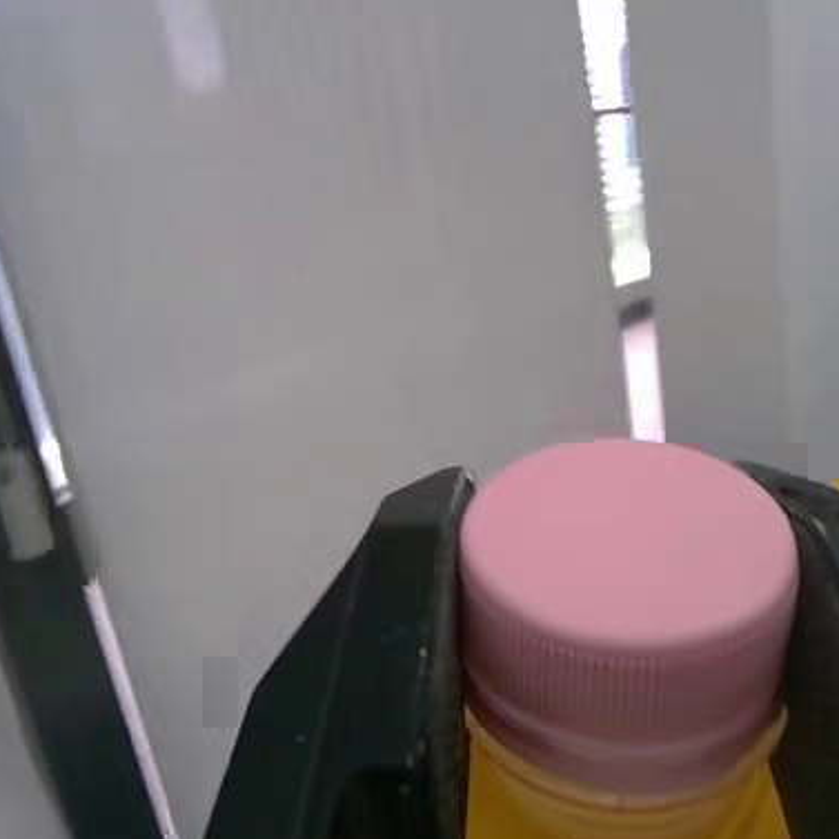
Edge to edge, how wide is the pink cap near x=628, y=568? ~0.027 metres
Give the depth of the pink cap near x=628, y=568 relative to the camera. ~0.074 metres
